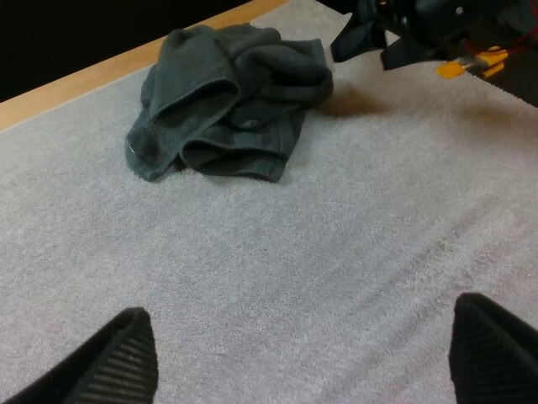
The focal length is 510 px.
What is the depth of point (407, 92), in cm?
65.7
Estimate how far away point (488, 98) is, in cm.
65.4
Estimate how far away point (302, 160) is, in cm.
56.9
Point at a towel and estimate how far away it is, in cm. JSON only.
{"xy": [229, 93], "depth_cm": 55.7}
